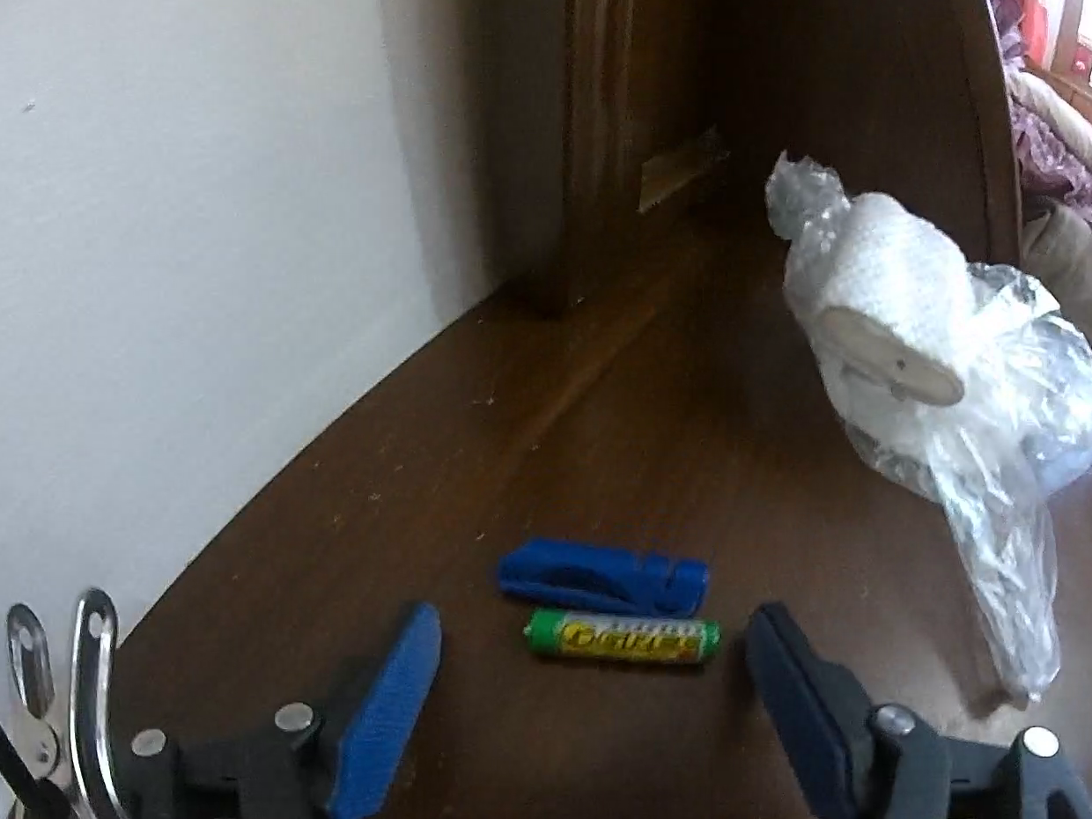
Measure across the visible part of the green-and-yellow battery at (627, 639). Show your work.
True size ≈ 4.6 cm
Endpoints: (524, 632), (719, 646)
Size in the image = sqrt((719 - 524)^2 + (646 - 632)^2) = 196 px
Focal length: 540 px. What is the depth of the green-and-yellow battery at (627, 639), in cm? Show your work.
Distance = focal length * true size / size in the image = 540 * 4.6 / 196 = 12.7 cm
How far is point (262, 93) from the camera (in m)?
0.091
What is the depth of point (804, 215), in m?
0.183
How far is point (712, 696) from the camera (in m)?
0.118
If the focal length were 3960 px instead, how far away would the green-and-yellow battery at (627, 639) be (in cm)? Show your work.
Distance = focal length * true size / size in the image = 3960 * 4.6 / 196 = 92.9 cm
